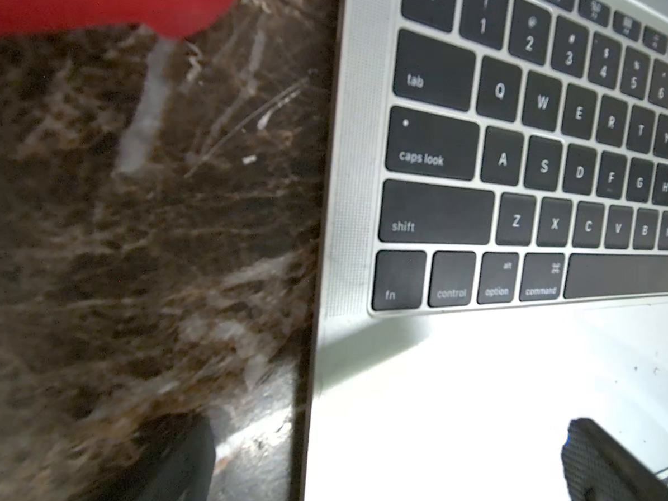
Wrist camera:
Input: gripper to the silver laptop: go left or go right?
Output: Right.
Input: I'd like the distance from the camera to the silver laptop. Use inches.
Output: 5.2 inches.
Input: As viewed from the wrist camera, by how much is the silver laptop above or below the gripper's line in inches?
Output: Up 2.2 inches.
